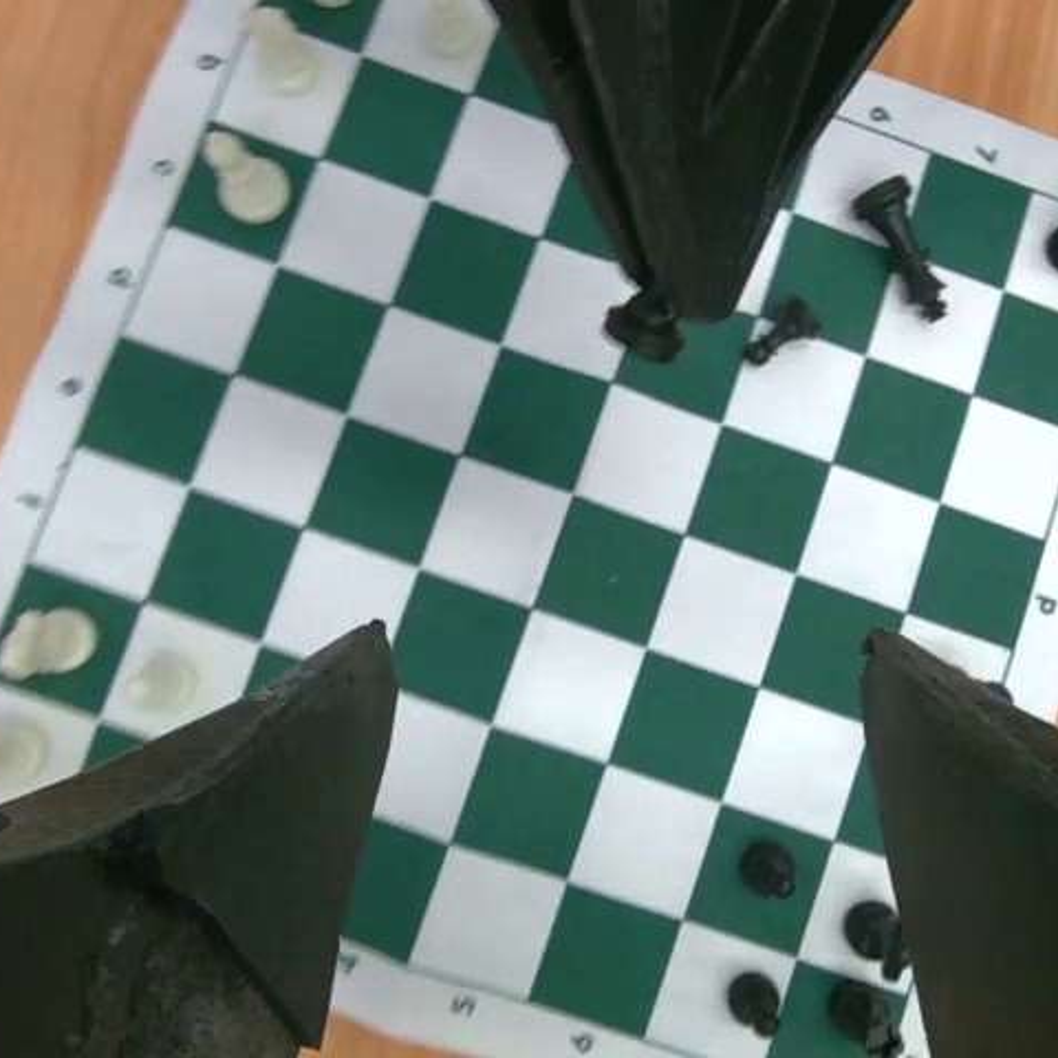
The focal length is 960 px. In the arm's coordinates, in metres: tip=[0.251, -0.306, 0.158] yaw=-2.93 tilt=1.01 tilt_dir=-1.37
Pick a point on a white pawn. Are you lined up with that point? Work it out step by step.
White pawn: at (252, 181)
Going straight down, the gripper lands at: (617, 652)
Offset right in the picture ≈ -0.115 m
Offset up in the picture ≈ 0.142 m
Picture right, in the arm's axes = (cos(yaw), sin(yaw)) = (cos(-2.93), sin(-2.93)) = (-0.978, -0.210)
Picture up, in the arm's axes = (-sin(yaw), cos(yaw)) = (0.210, -0.978)
Move = offset right · picture right + offset up · picture up = -0.115 · (-0.978, -0.210) + 0.142 · (0.210, -0.978) = (0.142, -0.115) m
New position = tip + move = (0.251, -0.306) + (0.142, -0.115) = (0.393, -0.421) m
Length of the move = √(0.142² + (-0.115)²) = 0.183 m
Lined up (within 0.02 m)? 0.183 ≥ 0.02, so no
